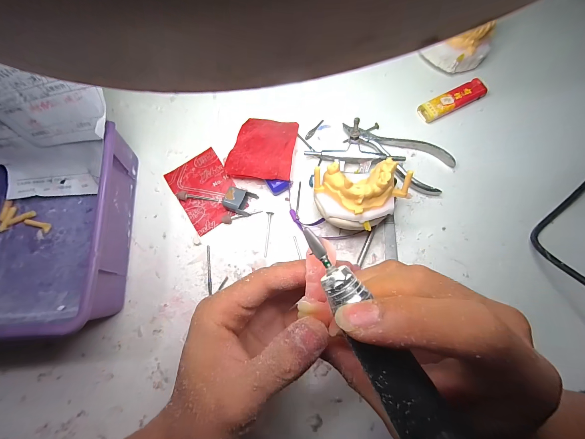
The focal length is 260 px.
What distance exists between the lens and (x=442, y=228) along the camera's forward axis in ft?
0.862

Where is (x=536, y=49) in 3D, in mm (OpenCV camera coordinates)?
(301, -210, 321)

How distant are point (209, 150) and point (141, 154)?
0.077 meters

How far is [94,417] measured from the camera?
0.221m

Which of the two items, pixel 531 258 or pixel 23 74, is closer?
pixel 23 74

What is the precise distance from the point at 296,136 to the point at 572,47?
362 millimetres

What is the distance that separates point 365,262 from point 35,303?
1.028 feet

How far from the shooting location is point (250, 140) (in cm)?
28.5

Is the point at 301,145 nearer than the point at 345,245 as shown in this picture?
No

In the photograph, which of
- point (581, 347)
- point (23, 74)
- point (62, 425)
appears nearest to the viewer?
point (23, 74)

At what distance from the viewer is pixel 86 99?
21.4cm

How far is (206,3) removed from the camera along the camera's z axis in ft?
0.970

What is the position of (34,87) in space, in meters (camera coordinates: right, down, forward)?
(-0.205, -0.105, 0.207)

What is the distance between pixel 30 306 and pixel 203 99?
273mm

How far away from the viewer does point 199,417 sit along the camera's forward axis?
12.9 centimetres

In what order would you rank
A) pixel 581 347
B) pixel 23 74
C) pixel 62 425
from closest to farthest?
pixel 23 74 → pixel 62 425 → pixel 581 347

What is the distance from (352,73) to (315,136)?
0.100 meters

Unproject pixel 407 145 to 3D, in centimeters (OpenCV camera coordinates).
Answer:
(12.9, -8.3, 29.4)

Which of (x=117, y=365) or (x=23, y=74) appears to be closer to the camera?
(x=23, y=74)

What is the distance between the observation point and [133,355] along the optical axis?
23.4cm

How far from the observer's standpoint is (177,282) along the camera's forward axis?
0.252 m

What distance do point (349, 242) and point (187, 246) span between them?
6.39 inches

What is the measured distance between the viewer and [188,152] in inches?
11.65
